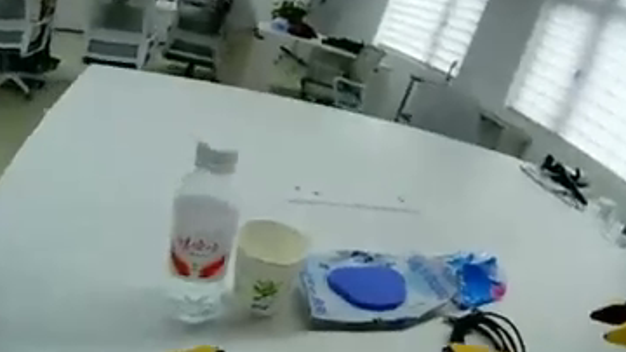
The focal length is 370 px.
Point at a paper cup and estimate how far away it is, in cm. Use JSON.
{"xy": [270, 244], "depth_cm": 33.7}
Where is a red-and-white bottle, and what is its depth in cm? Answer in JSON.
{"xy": [207, 216], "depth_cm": 26.7}
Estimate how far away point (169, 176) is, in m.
0.518
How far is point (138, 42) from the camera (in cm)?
212.8
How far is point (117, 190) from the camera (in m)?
0.442
